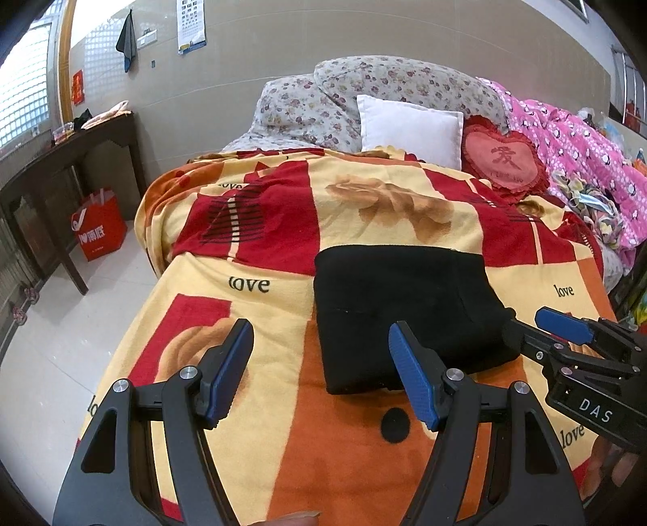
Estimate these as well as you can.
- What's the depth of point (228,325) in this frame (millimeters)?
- 254 mm.
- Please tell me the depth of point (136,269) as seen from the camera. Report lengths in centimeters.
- 107.0 cm.
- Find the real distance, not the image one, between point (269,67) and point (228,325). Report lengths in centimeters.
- 122.2 cm.
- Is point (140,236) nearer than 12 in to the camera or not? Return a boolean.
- False
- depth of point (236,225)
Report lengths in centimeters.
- 36.7 cm.
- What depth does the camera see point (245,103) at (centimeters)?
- 104.0 cm.
